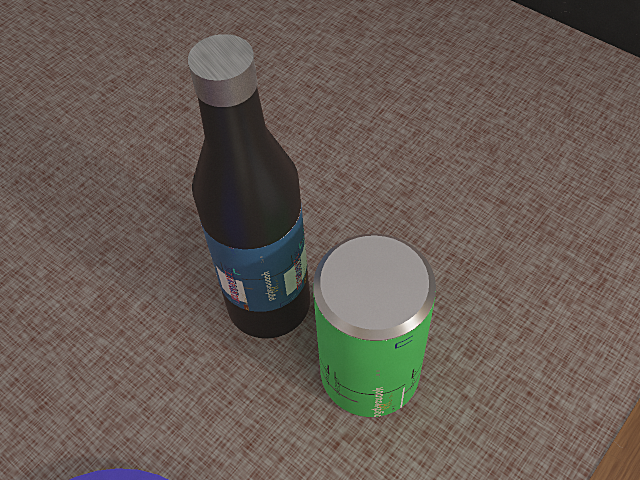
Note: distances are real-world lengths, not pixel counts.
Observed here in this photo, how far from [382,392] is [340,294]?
8.4 cm

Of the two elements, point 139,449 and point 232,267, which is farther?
point 139,449

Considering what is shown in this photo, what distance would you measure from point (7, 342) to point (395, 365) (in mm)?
282

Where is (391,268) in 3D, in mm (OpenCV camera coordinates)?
(39, 15, 399)

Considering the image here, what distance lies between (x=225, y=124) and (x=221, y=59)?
32 mm

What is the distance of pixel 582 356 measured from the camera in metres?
0.497

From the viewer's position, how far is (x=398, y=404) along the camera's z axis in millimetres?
469

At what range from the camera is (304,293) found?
0.497 meters

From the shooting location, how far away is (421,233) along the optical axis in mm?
556

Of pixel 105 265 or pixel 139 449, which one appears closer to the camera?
pixel 139 449

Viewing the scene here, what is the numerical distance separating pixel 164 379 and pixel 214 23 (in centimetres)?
35.6

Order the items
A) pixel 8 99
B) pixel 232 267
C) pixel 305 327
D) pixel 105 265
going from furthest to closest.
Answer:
pixel 8 99, pixel 105 265, pixel 305 327, pixel 232 267

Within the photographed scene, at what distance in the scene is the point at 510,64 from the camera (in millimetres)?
651

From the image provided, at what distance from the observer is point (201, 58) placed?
1.104 ft

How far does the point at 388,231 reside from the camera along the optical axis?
55.8 cm

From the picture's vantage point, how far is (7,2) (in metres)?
0.722

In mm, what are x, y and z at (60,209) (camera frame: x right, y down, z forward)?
(-204, -24, 581)
